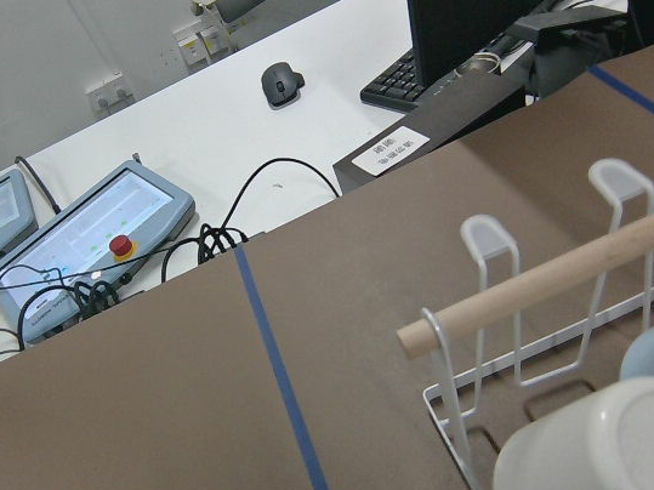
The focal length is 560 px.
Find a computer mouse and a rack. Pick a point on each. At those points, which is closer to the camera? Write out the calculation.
Computer mouse: pixel (282, 83), depth ≈ 94.1 cm
Rack: pixel (498, 376), depth ≈ 38.3 cm
Compare the depths: 38.3 < 94.1
Closer: rack
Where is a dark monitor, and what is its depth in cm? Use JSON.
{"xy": [462, 4], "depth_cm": 55.9}
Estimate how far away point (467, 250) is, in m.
0.468
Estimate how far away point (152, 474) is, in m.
0.431
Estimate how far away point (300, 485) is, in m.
0.384
